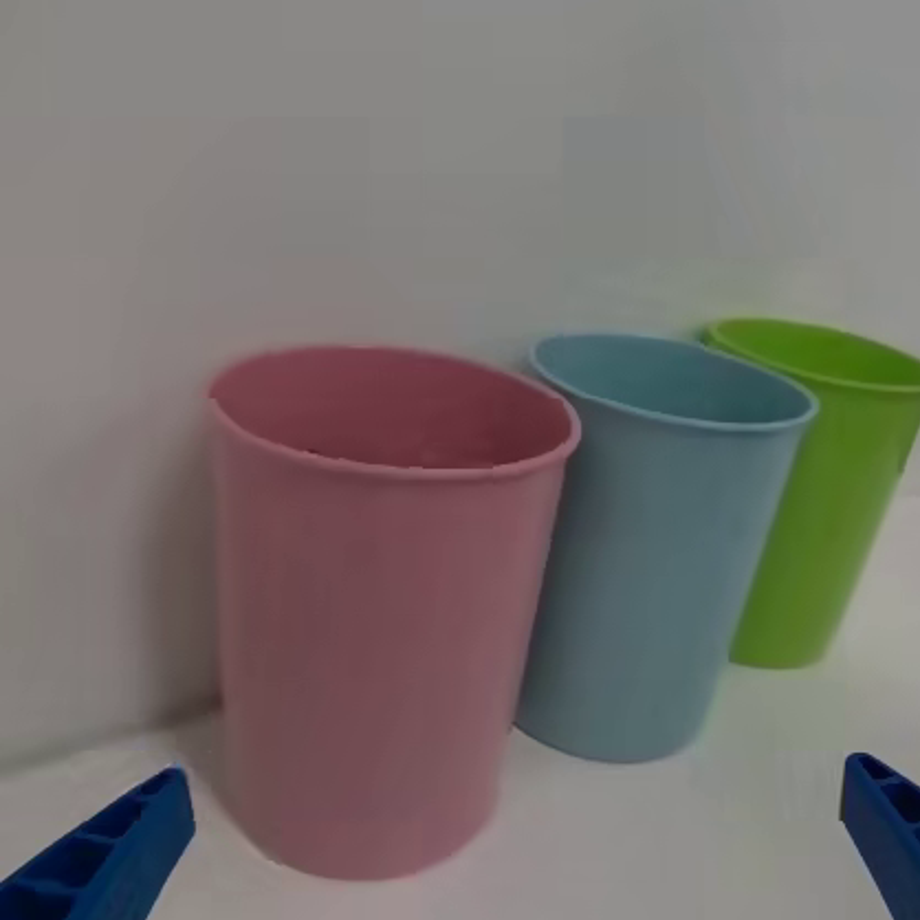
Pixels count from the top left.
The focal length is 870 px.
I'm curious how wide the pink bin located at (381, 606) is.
14.4 cm
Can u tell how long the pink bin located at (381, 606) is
26.7 cm
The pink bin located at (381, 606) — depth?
35.0 cm
